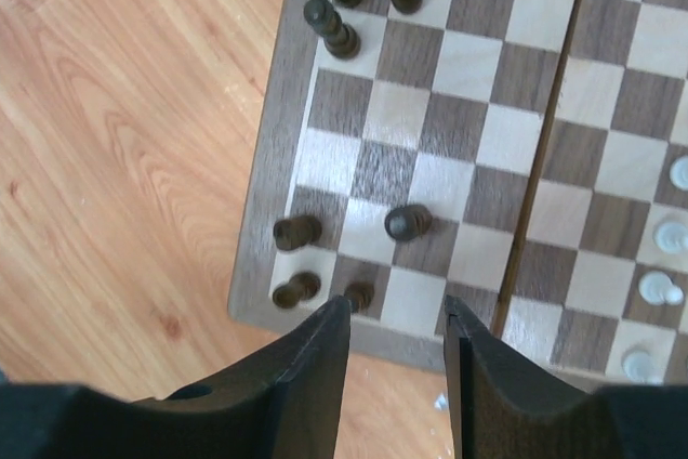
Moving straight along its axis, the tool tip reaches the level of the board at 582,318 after 5 centimetres.
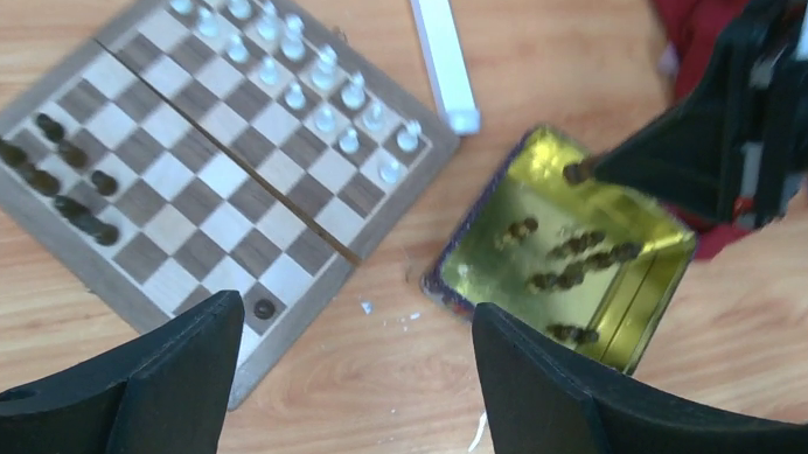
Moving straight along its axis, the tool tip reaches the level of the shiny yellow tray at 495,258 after 20 centimetres.
